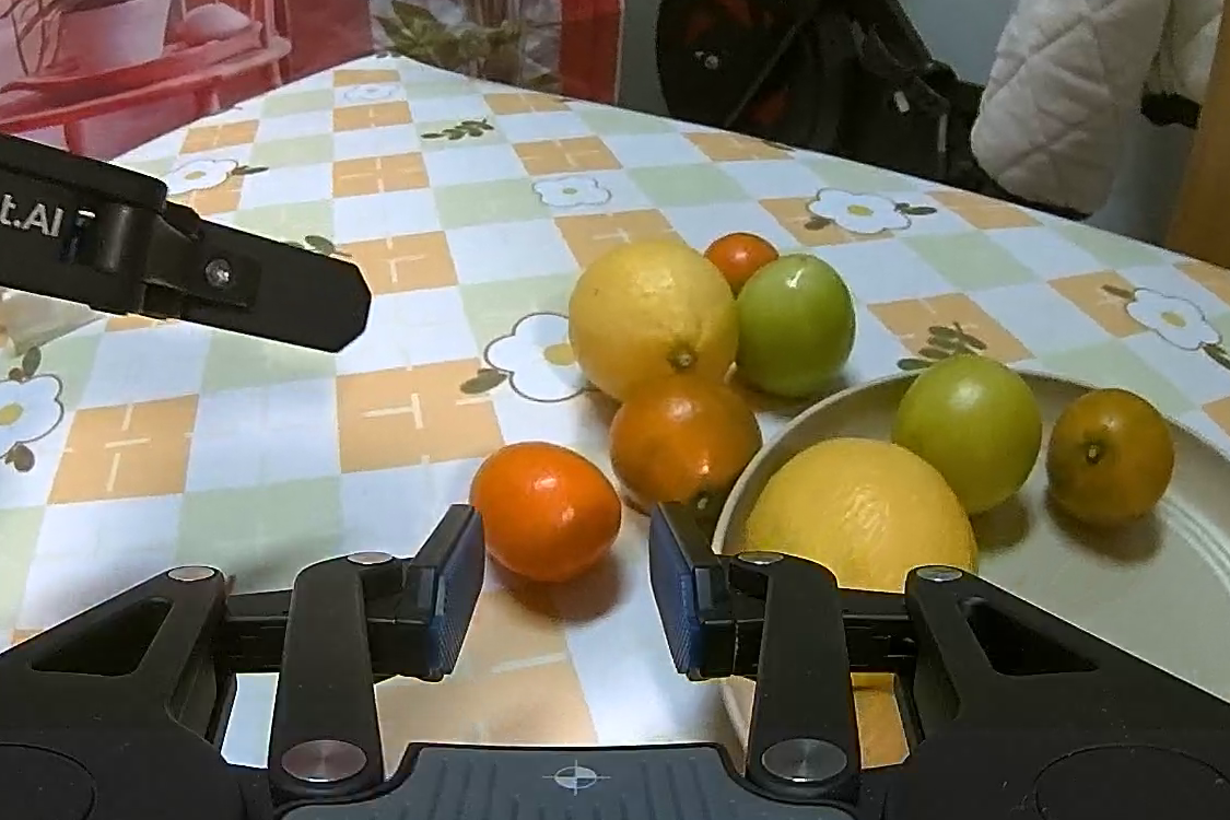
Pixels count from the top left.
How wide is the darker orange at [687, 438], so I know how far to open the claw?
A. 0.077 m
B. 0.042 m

B. 0.042 m

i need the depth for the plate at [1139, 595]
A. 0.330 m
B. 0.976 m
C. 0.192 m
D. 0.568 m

C. 0.192 m

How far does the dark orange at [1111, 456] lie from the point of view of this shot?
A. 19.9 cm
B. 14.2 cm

A. 19.9 cm

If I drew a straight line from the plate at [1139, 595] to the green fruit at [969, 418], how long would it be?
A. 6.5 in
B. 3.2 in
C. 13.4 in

B. 3.2 in

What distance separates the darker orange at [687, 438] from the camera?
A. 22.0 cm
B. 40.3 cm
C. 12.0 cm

A. 22.0 cm

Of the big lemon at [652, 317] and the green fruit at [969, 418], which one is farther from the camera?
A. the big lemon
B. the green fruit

A. the big lemon

